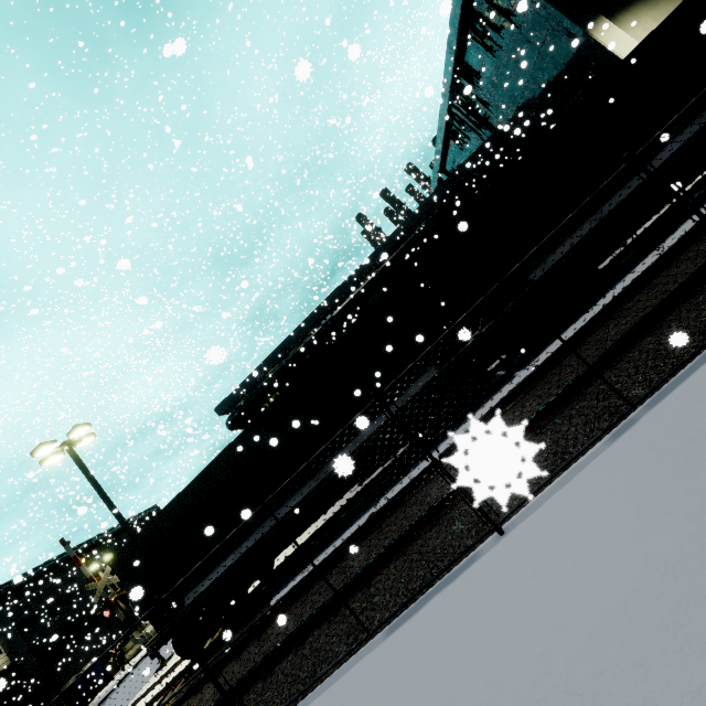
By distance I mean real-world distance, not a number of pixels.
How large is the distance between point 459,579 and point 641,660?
2.22 metres

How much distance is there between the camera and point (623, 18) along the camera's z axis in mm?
16797

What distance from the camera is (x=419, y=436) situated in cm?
888

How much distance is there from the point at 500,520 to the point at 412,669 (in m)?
1.76

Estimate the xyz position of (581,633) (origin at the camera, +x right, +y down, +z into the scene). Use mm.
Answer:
(1570, 1926, 2422)

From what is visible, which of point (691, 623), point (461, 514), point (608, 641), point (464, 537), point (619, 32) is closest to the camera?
point (691, 623)

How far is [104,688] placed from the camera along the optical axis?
3622cm

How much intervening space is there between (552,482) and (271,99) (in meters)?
12.1

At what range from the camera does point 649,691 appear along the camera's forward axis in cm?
194

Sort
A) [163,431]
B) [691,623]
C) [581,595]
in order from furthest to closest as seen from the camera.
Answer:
1. [163,431]
2. [581,595]
3. [691,623]

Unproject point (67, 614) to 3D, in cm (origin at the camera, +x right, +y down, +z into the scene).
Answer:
(-3193, 2934, 3953)

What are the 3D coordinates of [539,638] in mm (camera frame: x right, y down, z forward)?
(1391, 2122, 2627)

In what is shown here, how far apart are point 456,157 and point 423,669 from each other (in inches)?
1531

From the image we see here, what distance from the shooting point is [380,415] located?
9.79 m

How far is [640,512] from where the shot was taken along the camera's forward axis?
289 cm

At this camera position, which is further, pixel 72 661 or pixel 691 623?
pixel 72 661

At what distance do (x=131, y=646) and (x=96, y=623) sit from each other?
494 centimetres

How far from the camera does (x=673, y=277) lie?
6328 millimetres

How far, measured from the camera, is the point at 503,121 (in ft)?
84.5

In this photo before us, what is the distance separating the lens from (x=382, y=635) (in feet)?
14.3

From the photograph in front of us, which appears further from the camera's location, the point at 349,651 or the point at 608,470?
the point at 349,651

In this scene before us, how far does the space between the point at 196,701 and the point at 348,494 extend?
935 centimetres

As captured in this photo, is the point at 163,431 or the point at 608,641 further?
the point at 163,431
